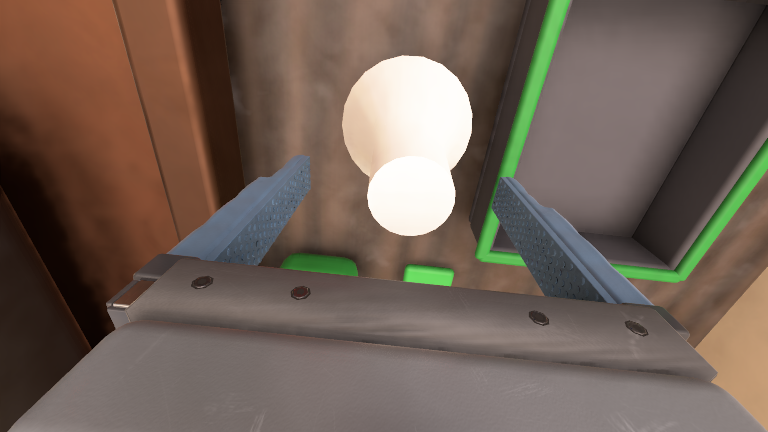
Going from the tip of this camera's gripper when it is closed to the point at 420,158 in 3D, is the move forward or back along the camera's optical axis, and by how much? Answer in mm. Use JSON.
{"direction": "back", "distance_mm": 131}

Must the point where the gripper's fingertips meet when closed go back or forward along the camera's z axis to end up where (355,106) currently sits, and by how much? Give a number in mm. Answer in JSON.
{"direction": "back", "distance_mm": 64}

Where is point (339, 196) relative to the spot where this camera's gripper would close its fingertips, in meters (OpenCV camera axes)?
(-0.062, 0.002, 0.119)

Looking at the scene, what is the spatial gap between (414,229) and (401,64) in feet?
0.300

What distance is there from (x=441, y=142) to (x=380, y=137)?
0.072ft

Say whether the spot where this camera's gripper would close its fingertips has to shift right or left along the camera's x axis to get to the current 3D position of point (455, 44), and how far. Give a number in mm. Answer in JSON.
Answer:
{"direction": "right", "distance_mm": 48}

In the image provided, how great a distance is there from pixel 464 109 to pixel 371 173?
3.23 inches

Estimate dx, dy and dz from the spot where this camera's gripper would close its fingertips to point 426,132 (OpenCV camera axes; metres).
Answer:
(0.001, -0.004, -0.108)

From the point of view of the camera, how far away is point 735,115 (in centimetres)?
23.0

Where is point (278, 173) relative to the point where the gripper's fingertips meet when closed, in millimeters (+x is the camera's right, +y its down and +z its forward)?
(-72, -1, -40)

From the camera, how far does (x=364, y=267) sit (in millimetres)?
370

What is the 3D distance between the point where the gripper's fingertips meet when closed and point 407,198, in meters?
0.127

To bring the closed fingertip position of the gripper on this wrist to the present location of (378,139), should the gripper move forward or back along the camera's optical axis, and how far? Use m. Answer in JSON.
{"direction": "back", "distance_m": 0.099}

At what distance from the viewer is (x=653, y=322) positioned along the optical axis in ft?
0.247

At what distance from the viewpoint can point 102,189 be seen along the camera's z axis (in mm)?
294

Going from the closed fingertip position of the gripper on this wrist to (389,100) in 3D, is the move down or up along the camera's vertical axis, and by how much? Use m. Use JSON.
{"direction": "up", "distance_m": 0.024}

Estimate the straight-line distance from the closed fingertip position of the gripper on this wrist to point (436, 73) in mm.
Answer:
82

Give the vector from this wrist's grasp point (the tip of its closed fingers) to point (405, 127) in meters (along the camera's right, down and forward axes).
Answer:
(-0.006, -0.007, -0.106)

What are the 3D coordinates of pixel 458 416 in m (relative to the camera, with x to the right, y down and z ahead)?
(0.012, 0.034, 0.050)

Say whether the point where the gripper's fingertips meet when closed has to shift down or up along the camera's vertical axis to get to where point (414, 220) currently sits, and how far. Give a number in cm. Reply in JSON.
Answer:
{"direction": "down", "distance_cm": 2.5}
